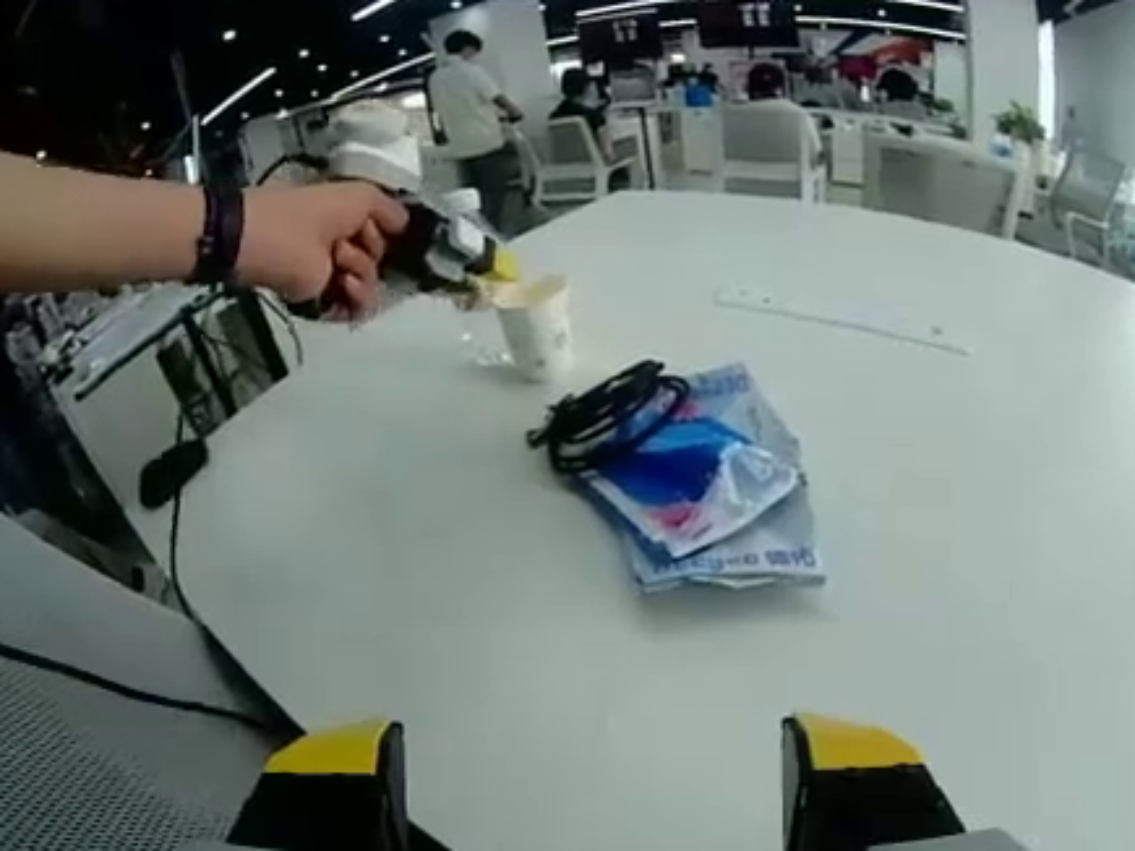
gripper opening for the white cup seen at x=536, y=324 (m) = 0.059
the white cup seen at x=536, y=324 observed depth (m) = 0.470
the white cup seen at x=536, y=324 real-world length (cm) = 9.0
